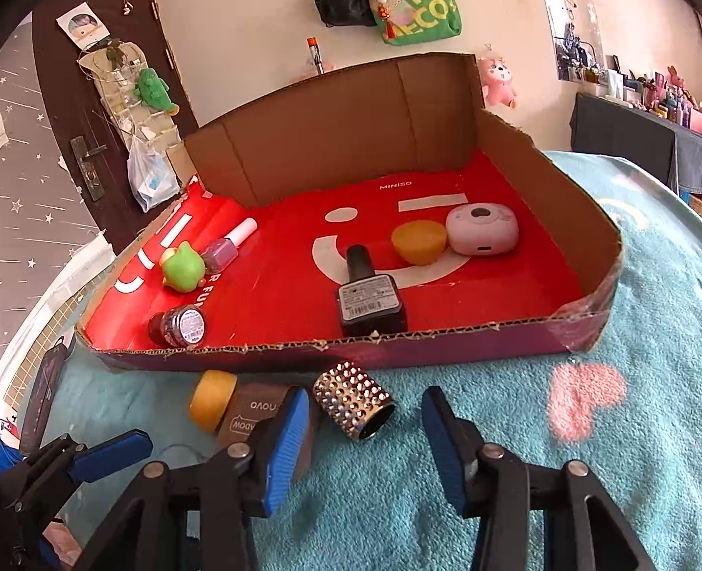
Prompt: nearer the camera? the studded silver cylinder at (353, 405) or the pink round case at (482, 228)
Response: In the comparison between the studded silver cylinder at (353, 405) and the pink round case at (482, 228), the closer to the camera is the studded silver cylinder.

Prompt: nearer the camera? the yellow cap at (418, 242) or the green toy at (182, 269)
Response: In the comparison between the yellow cap at (418, 242) and the green toy at (182, 269), the closer to the camera is the yellow cap.

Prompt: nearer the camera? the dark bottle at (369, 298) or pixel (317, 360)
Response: In the comparison between the dark bottle at (369, 298) and pixel (317, 360), the closer to the camera is pixel (317, 360).

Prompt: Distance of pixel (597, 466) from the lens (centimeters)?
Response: The depth of pixel (597, 466) is 7.4 cm.

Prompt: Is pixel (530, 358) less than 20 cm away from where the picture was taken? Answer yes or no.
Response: Yes.

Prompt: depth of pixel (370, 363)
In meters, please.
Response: In camera coordinates, pixel (370, 363) has a depth of 0.135 m.

